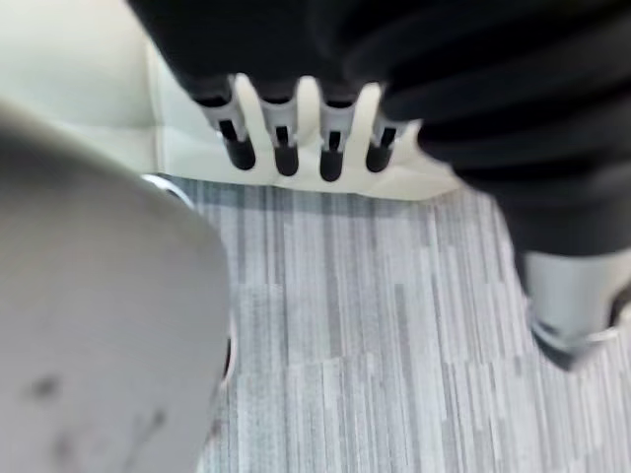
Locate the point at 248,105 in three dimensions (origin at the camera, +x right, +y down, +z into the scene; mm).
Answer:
(-77, -146, 311)

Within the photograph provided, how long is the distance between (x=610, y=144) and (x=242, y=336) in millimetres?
593

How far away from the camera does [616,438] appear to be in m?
1.019

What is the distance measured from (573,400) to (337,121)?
1266mm

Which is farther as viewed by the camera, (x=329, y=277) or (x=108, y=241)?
(x=329, y=277)

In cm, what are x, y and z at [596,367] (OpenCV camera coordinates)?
(96.6, 42.7, 104.0)

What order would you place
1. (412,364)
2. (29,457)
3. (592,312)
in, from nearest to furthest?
(29,457), (592,312), (412,364)

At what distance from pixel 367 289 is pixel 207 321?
59.9 cm

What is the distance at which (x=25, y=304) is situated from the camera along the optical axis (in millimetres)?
92

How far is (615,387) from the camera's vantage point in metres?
1.065

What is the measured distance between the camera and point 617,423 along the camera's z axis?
3.398 ft

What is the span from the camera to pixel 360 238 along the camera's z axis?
76.8 centimetres

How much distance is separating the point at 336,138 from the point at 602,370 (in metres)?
1.406

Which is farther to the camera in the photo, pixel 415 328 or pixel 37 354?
pixel 415 328

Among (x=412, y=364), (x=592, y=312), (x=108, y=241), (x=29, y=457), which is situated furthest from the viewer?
(x=412, y=364)

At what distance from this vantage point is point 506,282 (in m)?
0.940

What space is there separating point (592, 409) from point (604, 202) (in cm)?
131.8

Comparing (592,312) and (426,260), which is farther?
(426,260)

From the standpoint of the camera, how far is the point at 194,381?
16.6 cm

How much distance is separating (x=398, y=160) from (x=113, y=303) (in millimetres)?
464

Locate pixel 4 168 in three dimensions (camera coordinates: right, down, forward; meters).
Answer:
(-0.099, -0.024, 0.091)

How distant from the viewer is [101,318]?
0.375ft

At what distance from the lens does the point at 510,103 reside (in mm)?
96
